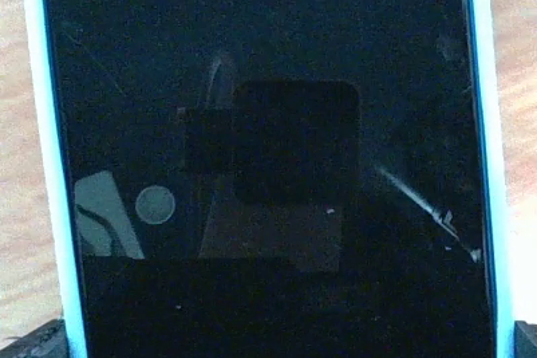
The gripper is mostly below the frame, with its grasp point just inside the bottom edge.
gripper line to the phone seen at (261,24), vertical (wrist cam)	Up 5.5 cm.
lateral correction for the phone	Left 0.6 cm.
the phone distance along gripper axis	2.1 cm.
